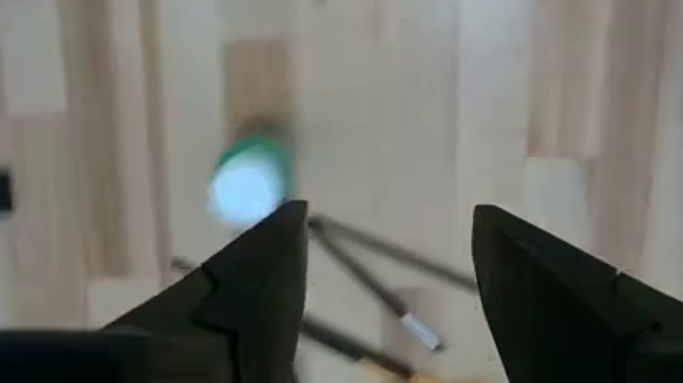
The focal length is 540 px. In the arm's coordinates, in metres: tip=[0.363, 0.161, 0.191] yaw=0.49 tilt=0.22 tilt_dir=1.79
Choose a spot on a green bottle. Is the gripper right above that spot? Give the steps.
Green bottle: at (247, 174)
Where the gripper would land: (341, 113)
Offset right in the picture ~ -0.042 m
Offset up in the picture ~ -0.014 m
Picture right, in the arm's axes = (cos(yaw), sin(yaw)) = (cos(0.49), sin(0.49)) = (0.882, 0.471)
Picture up, in the arm's axes = (-sin(yaw), cos(yaw)) = (-0.471, 0.882)
Move = offset right * picture right + offset up * picture up = -0.042 * (0.882, 0.471) + (-0.014) * (-0.471, 0.882) = (-0.030, -0.032) m
New position = tip + move = (0.363, 0.161) + (-0.030, -0.032) = (0.333, 0.129) m
Distance to move = sqrt((-0.030)**2 + (-0.032)**2) = 0.044 m
Lined up (within 0.02 m)? 0.044 >= 0.02, so no
